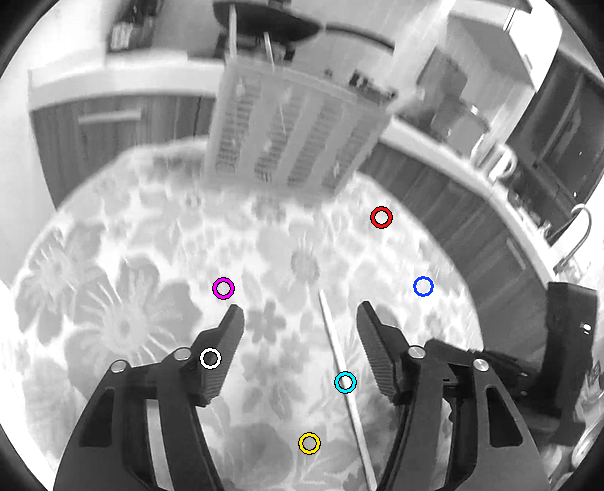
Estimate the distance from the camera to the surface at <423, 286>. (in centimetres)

28.3 centimetres

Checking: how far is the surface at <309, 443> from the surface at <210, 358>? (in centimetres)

12.0 centimetres

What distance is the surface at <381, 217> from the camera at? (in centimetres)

34.3 centimetres

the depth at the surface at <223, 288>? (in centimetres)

17.9 centimetres

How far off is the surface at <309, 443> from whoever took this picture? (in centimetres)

12.5 centimetres

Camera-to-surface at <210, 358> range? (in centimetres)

7.3 centimetres

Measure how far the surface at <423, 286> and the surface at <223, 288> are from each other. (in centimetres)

25.2 centimetres

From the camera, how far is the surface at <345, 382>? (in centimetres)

16.3 centimetres

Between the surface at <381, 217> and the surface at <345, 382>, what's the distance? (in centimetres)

25.5 centimetres

